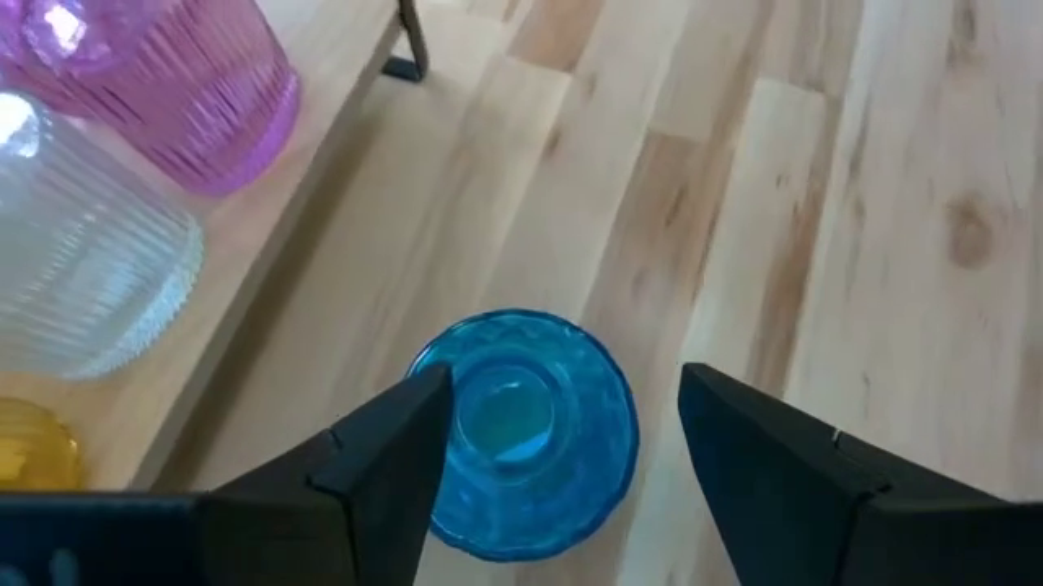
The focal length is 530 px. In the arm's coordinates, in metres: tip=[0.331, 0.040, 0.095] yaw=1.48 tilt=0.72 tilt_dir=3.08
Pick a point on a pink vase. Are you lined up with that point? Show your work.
Pink vase: pixel (168, 67)
Going straight down, the gripper lands at: (559, 443)
Offset right in the image ≈ -0.115 m
Offset up in the image ≈ 0.098 m
Image right, in the arm's axes = (cos(yaw), sin(yaw)) = (cos(1.48), sin(1.48)) = (0.091, 0.996)
Image up, in the arm's axes = (-sin(yaw), cos(yaw)) = (-0.996, 0.091)
Move = offset right · image right + offset up · image up = -0.115 · (0.091, 0.996) + 0.098 · (-0.996, 0.091) = (-0.108, -0.106) m
Target = tip + move = (0.331, 0.040) + (-0.108, -0.106) = (0.223, -0.066) m
Distance to move = √((-0.108)² + (-0.106)²) = 0.151 m
Lined up (within 0.02 m)? 0.151 ≥ 0.02, so no
